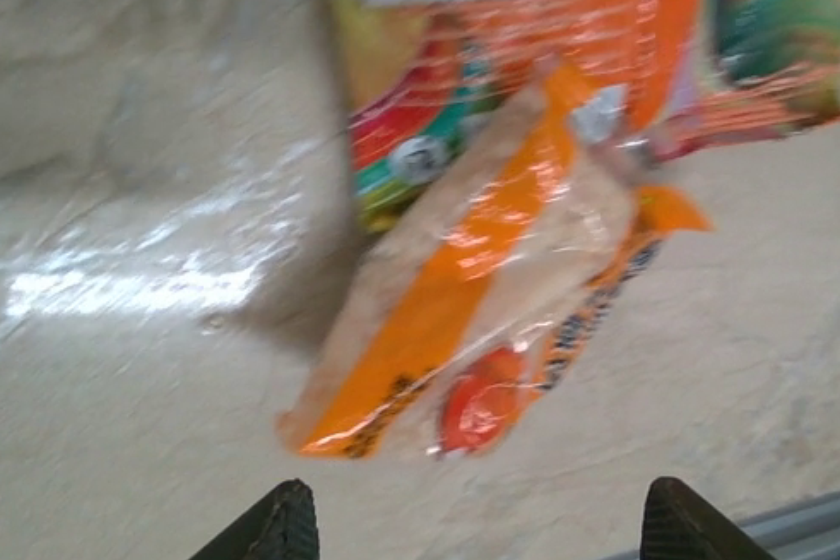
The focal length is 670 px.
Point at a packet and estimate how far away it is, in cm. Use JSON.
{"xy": [479, 298], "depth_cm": 14.0}
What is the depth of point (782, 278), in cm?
23.6
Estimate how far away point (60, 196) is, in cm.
11.9
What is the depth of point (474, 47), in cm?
12.1
